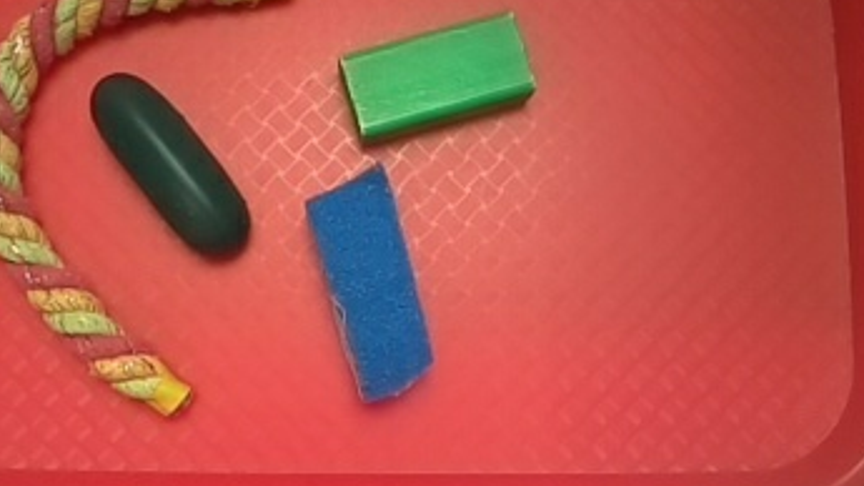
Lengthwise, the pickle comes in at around 7.3 centimeters.
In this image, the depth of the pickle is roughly 26.9 centimeters.
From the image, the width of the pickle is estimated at 2.5 centimeters.
